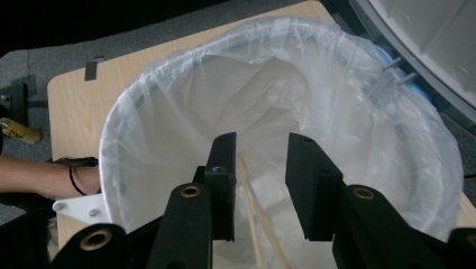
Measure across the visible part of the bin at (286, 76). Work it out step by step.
True size ~ 22.2 cm
Edges: (116, 102), (462, 176)
Apparent size = sqrt((462 - 116)**2 + (176 - 102)**2) = 354 px
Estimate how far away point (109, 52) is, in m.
1.286
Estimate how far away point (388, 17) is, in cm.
15.5
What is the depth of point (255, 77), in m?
0.232
